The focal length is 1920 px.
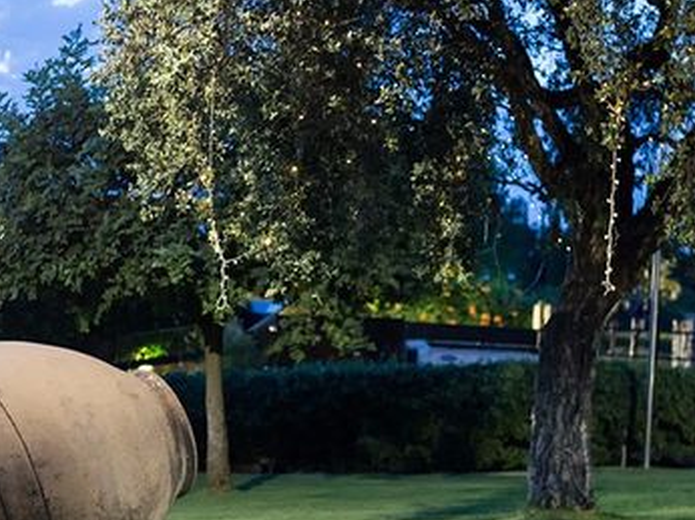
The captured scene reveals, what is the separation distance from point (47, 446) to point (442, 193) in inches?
278

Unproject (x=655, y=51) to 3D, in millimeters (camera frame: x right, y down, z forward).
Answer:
(2621, -1773, 16485)

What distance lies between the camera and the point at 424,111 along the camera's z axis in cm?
1794

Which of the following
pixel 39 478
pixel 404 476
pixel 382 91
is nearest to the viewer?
pixel 39 478

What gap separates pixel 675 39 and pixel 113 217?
1141 centimetres

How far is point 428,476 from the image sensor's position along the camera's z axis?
103 feet

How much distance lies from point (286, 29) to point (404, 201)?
2.43m

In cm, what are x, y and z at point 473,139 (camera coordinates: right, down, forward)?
(117, -112, 1798)

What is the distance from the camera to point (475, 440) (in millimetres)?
32437

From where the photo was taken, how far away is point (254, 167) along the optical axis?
18.1m

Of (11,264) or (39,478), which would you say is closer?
(39,478)

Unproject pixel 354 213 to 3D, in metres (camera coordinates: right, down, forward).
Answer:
(0.07, -0.44, 18.32)

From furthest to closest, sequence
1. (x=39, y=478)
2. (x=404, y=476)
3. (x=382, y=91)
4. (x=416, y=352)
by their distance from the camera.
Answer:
(x=416, y=352) → (x=404, y=476) → (x=382, y=91) → (x=39, y=478)

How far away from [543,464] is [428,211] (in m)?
2.87

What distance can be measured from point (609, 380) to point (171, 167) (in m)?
17.1

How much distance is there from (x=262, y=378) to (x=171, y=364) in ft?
16.9

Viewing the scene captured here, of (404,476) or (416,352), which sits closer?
(404,476)

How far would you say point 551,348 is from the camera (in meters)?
18.6

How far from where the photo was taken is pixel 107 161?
25940 mm

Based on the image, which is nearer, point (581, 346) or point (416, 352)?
point (581, 346)

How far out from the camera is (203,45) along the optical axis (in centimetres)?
1704

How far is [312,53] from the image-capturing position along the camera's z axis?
17.0 meters

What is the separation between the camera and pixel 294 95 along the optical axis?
17.3 m
